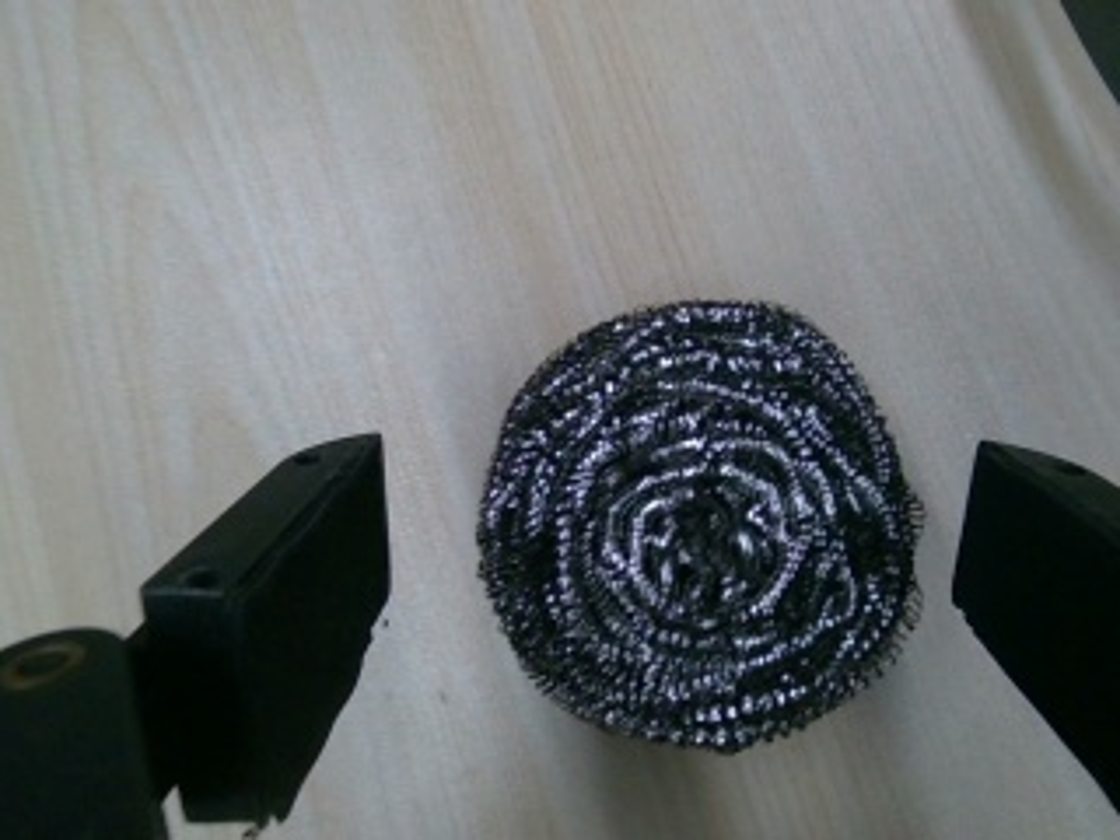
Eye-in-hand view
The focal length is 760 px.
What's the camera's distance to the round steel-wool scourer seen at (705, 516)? 9.3 cm.
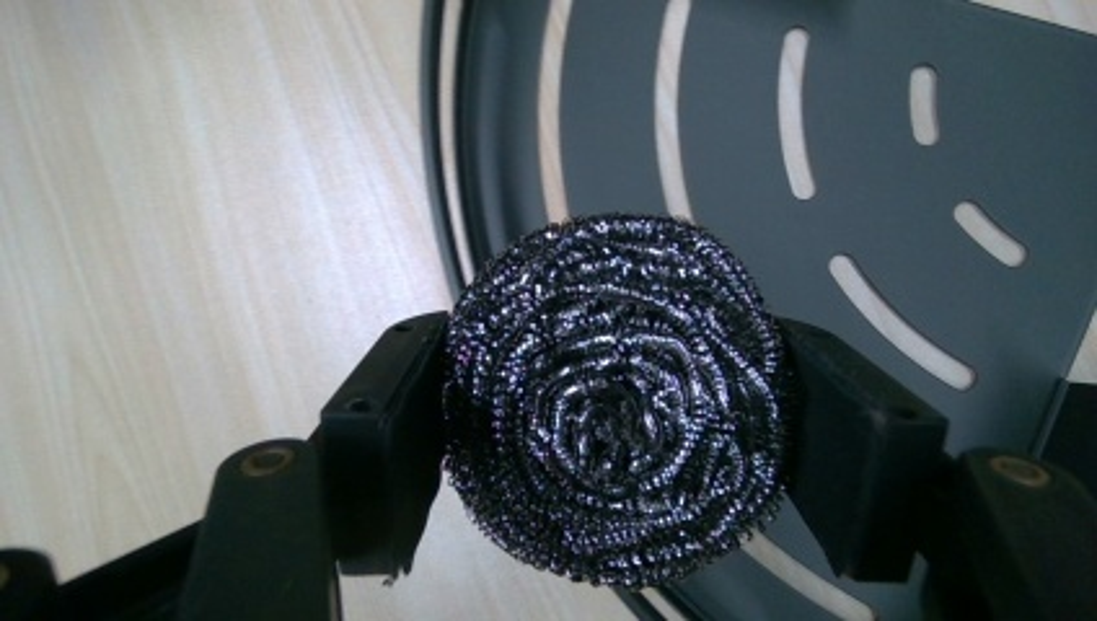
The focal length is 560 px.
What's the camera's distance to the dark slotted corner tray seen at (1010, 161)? 17.5 cm.
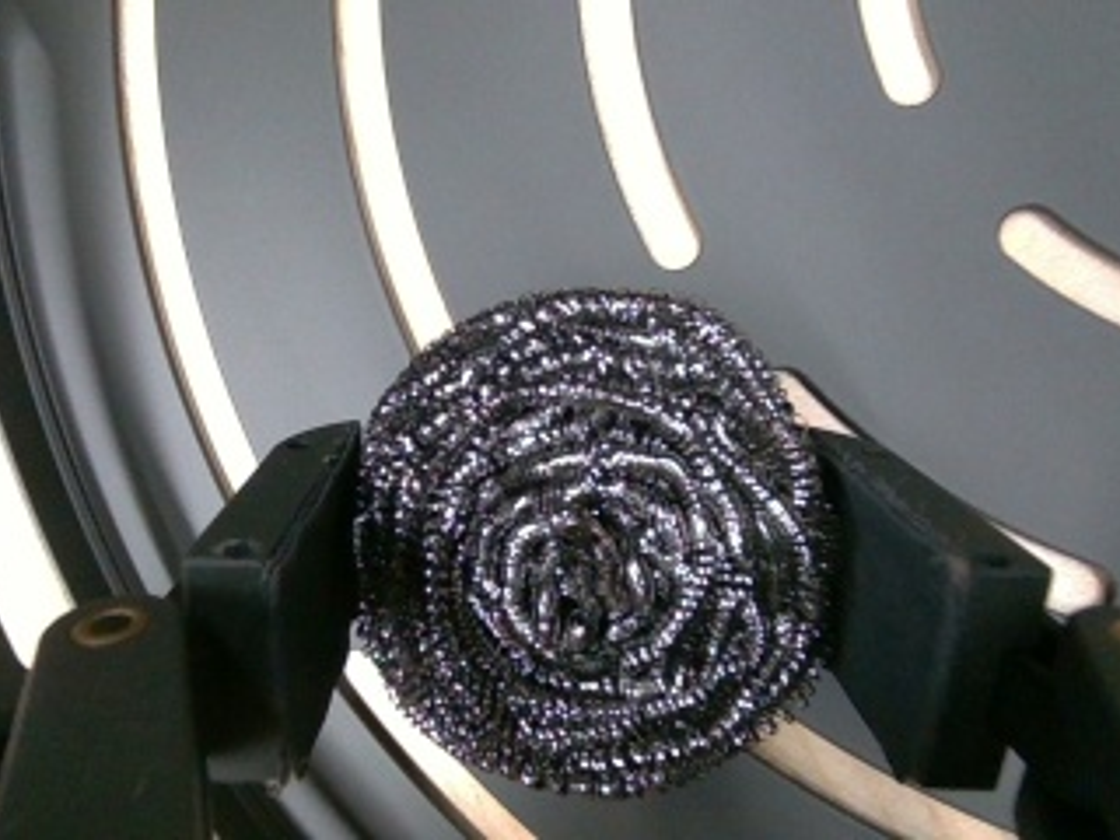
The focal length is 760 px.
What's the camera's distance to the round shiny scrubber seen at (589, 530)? 6.9 cm.
